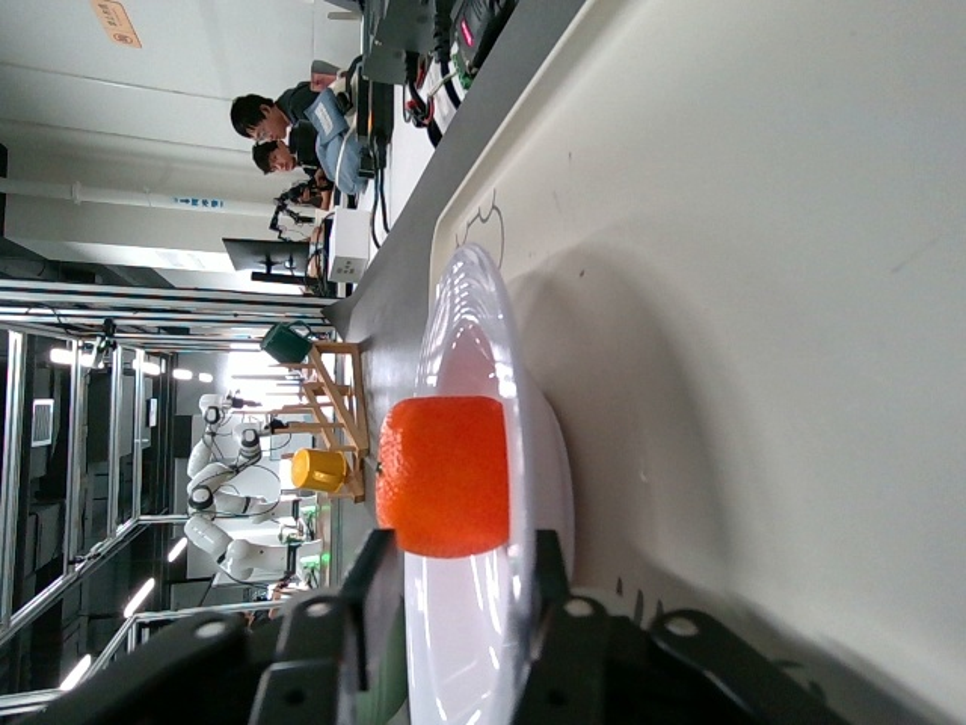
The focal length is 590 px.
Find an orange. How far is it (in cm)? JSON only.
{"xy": [441, 482], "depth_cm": 20.7}
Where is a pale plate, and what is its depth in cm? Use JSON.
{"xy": [468, 604], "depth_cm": 27.8}
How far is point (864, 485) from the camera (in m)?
0.099
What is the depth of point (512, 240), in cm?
28.4
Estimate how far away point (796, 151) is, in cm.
11.8
